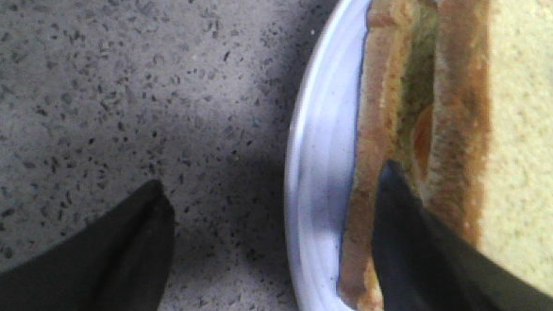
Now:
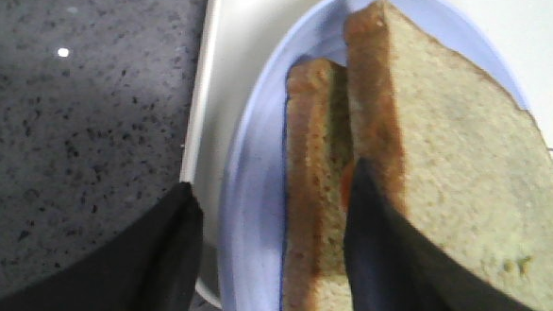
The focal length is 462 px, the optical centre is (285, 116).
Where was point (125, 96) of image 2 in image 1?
out of view
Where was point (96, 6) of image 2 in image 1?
out of view
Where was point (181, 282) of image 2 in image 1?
on the gripper
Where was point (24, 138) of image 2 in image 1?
out of view
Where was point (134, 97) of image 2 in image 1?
out of view
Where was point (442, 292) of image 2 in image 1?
on the gripper
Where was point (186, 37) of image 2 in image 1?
out of view
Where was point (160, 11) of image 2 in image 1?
out of view
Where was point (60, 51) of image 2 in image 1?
out of view
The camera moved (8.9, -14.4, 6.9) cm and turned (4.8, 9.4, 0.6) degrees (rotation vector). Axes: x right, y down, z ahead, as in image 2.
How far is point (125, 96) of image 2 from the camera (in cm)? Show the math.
In image 1: out of view, so can't triangulate
Depth by eye ~ 17.0 cm
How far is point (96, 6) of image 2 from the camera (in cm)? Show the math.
In image 1: out of view, so can't triangulate
Depth by eye ~ 16.6 cm
